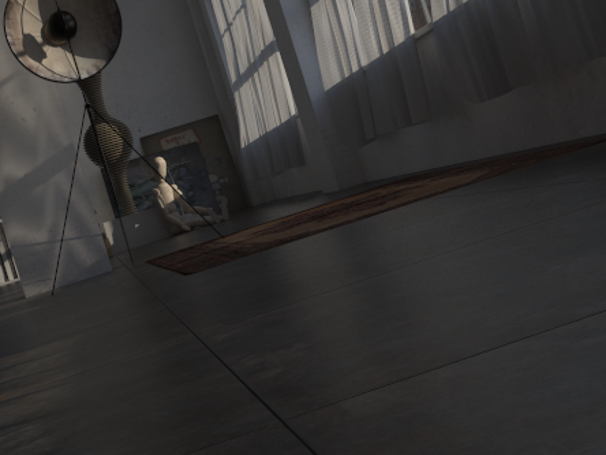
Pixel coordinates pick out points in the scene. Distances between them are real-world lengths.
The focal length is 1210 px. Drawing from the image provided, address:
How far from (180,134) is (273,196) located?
68.8 inches

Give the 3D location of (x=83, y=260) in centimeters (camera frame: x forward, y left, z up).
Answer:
(785, 143, -21)

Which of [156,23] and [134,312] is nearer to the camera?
[134,312]

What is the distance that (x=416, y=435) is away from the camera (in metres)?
1.03

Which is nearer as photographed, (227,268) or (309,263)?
(309,263)

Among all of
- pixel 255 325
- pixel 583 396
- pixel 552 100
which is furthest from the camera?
pixel 552 100

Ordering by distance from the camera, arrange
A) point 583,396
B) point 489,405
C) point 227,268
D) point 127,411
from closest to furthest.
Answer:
point 583,396, point 489,405, point 127,411, point 227,268

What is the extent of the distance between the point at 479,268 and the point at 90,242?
19.9 feet

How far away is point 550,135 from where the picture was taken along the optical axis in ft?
20.0

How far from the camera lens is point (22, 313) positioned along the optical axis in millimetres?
5673

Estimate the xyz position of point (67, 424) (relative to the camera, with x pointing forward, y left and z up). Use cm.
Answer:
(170, 33, -28)

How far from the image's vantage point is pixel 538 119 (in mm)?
6174

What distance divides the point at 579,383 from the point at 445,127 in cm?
672

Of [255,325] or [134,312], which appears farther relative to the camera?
[134,312]

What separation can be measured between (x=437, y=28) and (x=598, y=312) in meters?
5.31

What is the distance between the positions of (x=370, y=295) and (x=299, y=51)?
27.1 feet

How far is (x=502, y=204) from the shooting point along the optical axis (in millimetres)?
3225

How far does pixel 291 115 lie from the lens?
1225 centimetres

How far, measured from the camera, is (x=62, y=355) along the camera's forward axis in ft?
9.17

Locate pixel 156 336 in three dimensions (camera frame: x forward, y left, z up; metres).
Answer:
(2.56, 0.31, -0.23)

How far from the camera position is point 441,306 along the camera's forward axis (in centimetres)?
172

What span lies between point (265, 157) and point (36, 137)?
6.32m

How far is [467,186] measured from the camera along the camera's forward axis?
463 centimetres
